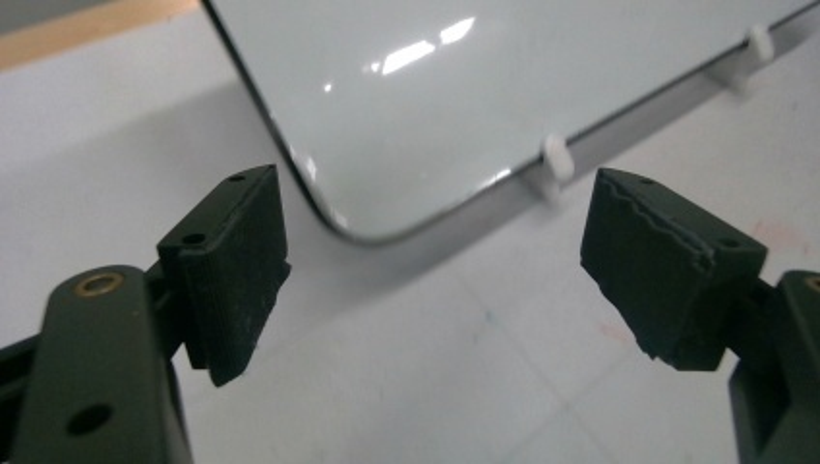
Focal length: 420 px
the small white clip at x=556, y=157 depth from viewpoint (cm): 20.6
the small white clip at x=556, y=157 grip opening (cm): 1.5
